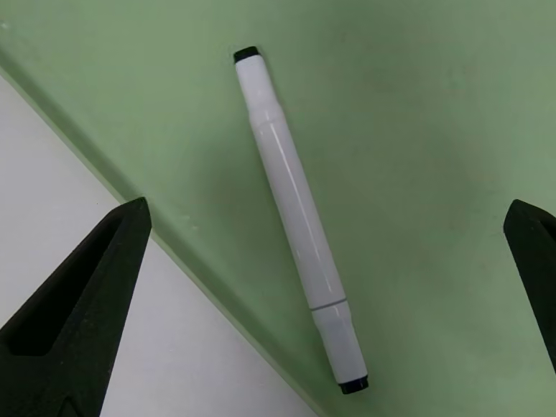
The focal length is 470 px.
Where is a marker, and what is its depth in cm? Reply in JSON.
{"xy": [299, 219], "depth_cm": 19.5}
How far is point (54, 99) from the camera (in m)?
0.224
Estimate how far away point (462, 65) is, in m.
0.205
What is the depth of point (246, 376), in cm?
20.8
